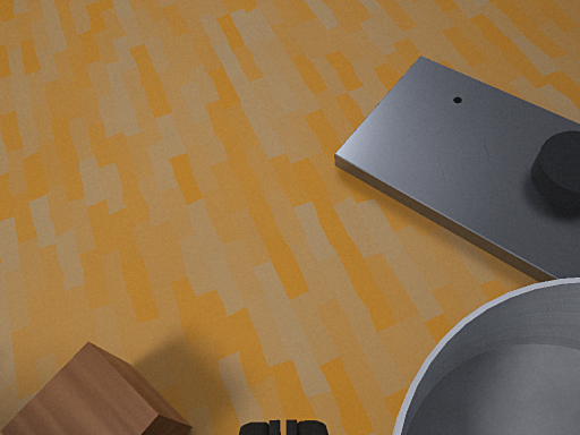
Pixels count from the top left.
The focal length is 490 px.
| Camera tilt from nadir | 30° |
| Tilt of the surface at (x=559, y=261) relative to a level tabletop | 0° |
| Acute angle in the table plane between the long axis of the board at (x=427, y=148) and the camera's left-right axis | 39° |
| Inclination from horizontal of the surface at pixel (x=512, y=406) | 0° |
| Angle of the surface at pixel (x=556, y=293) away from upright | 0° |
